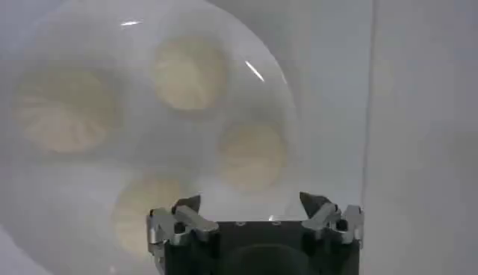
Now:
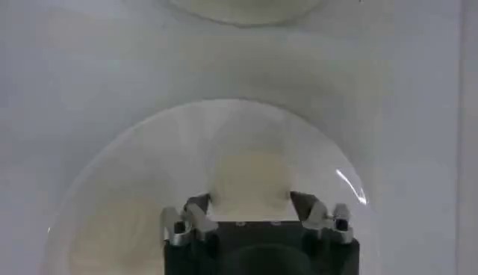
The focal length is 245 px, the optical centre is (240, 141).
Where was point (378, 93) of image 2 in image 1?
[305, 16]
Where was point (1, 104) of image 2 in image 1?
out of view
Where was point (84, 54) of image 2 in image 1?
out of view
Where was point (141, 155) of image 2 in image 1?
[86, 29]
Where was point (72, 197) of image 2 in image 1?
[13, 56]
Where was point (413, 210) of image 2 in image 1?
[331, 117]
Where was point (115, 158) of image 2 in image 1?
[59, 27]
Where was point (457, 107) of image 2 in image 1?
[369, 39]
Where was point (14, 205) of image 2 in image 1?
out of view
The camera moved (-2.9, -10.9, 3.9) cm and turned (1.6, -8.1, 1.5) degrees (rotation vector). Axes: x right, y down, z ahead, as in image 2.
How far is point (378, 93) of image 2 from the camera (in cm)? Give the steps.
Same point in image 1: (305, 16)
Lens distortion: small
Without the rotation = (305, 16) rotated by (-1.6, 8.1, -1.5) degrees = (339, 17)
Disparity in y = 17 − 93 = -76 px
Pixels from centre = 17 − 141 = -124 px
Depth = (focal length × move down − pixels from centre × move ahead) / disparity = (245 × (-10.9) − (-124) × 3.9) / (-76) = (-2670.5 − (-483.6)) / (-76) = -2186.9 / (-76) = 28.8 cm
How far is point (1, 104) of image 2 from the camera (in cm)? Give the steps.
Same point in image 1: out of view, so can't triangulate
Depth ≈ 21.1 cm
